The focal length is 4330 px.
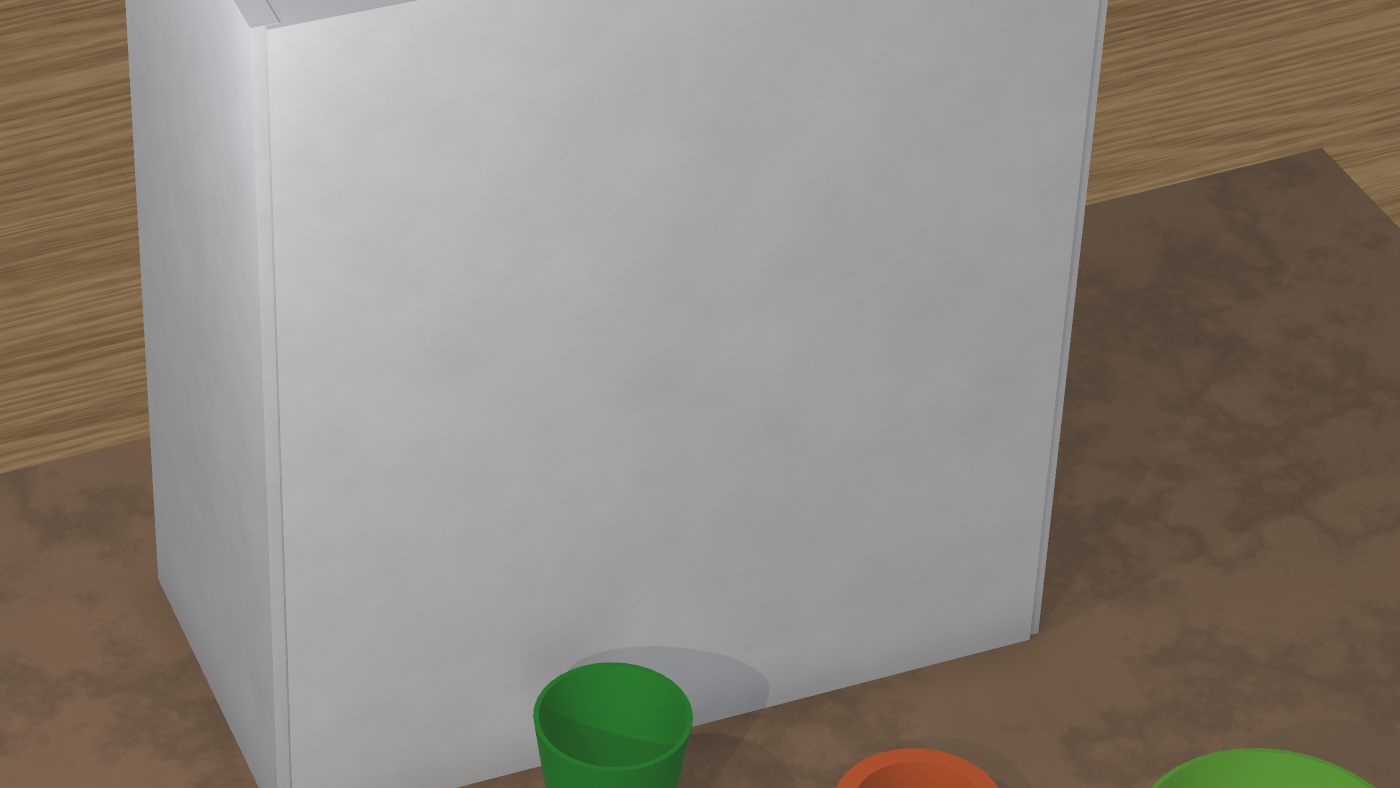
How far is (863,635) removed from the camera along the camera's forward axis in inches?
100.23

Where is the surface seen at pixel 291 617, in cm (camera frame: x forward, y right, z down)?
(235.8, -22.3, 12.2)

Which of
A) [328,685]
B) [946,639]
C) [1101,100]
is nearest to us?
[328,685]

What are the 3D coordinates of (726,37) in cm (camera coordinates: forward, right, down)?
(223.6, 1.4, -18.4)

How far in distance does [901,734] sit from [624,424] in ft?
0.963

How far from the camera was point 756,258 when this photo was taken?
233.6cm

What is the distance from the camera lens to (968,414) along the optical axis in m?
2.471

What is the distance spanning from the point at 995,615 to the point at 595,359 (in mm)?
372

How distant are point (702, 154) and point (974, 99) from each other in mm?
159

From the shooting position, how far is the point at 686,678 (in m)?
2.508

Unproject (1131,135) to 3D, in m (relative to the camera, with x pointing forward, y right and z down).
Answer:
(4.436, 0.442, -0.265)

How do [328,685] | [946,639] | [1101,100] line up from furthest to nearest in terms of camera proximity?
[1101,100]
[946,639]
[328,685]

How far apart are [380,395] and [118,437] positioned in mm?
1747

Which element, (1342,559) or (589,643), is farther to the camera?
(1342,559)

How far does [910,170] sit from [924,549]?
0.279 m

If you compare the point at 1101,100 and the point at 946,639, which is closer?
the point at 946,639

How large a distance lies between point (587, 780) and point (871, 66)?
422 millimetres

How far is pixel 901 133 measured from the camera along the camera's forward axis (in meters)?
2.323

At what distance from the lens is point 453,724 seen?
2456 millimetres

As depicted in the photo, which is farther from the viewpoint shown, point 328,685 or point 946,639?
point 946,639

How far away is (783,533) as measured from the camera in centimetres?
246.9

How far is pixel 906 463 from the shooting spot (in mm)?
2474

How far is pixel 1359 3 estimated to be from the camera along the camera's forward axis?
4647 millimetres
